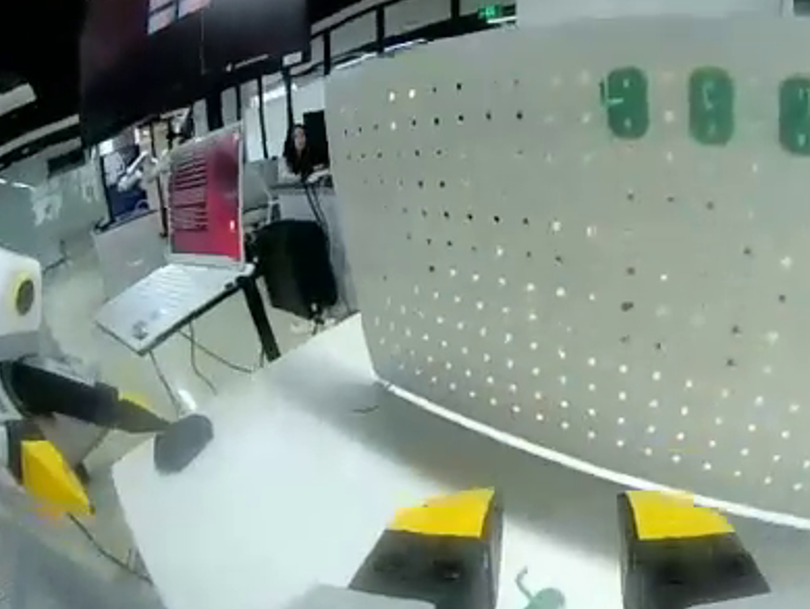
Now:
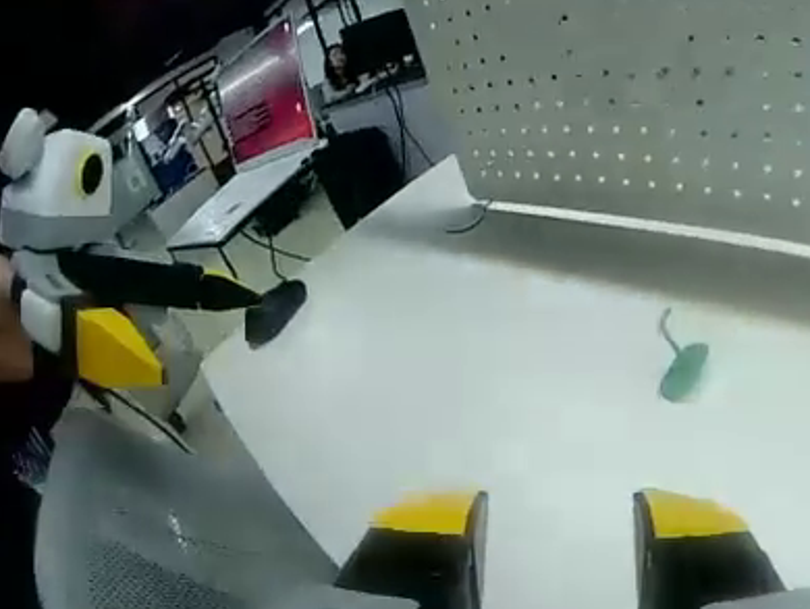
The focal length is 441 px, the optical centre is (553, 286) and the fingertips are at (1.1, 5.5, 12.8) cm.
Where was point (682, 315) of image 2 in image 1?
[541, 563]
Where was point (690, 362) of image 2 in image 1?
[543, 608]
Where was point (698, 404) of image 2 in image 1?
out of view
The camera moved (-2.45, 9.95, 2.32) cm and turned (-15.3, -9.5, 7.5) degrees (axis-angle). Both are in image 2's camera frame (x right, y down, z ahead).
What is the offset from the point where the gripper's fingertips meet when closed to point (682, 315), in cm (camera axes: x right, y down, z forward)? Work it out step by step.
In image 1: (541, 563)
Lens distortion: too large to triangulate
Estimated depth ≈ 31.5 cm
Right of the camera ≈ 9.5 cm
Down from the camera ≈ 2.2 cm
From the fingertips = (right, down, depth) − fingertips = (9.5, 2.2, 31.5) − (1.1, 5.5, 12.8) = (8.4, -3.3, 18.7) cm
Would the fingertips close on that exact spot? no
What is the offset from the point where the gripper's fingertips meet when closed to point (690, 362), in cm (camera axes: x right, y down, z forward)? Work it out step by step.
In image 1: (543, 608)
Lens distortion: too large to triangulate
Estimated depth ≈ 27.2 cm
Right of the camera ≈ 8.9 cm
Down from the camera ≈ 4.9 cm
From the fingertips = (right, down, depth) − fingertips = (8.9, 4.9, 27.2) − (1.1, 5.5, 12.8) = (7.8, -0.6, 14.4) cm
Would the fingertips close on that exact spot? no
